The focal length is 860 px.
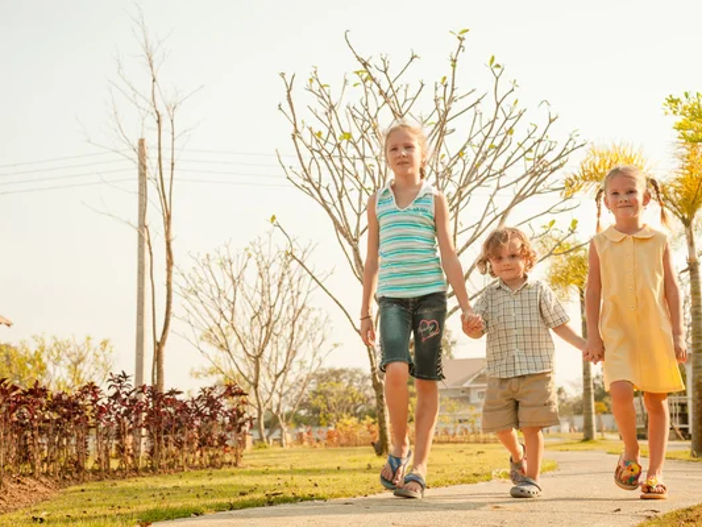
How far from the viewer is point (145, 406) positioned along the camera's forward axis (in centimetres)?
939

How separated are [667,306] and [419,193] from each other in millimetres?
1496

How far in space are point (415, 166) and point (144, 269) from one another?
41.4 ft

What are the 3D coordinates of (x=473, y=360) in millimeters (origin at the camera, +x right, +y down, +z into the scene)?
(7431, 5871, 52222)

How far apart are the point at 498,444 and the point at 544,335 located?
1377 cm

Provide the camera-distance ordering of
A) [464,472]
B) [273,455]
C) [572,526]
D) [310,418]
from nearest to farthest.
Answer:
[572,526], [464,472], [273,455], [310,418]

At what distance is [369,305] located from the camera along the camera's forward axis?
15.9ft

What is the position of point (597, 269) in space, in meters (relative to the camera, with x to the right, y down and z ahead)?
(1.39, 0.03, 4.86)

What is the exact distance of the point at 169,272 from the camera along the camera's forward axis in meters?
11.6

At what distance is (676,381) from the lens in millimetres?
4575

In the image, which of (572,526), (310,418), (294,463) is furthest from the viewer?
(310,418)

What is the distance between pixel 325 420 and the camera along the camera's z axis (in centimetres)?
2921

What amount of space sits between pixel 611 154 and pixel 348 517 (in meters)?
12.2

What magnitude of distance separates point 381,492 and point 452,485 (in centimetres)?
67

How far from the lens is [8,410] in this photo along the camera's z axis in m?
7.53

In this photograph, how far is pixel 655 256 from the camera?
4666 mm

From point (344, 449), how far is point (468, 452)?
9.01ft

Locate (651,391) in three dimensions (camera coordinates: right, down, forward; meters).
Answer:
(1.62, 0.69, 4.64)

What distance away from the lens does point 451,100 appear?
32.6ft

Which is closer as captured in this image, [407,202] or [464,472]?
[407,202]

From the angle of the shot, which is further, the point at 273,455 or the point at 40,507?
the point at 273,455

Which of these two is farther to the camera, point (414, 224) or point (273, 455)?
point (273, 455)

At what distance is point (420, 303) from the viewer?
4.71 m
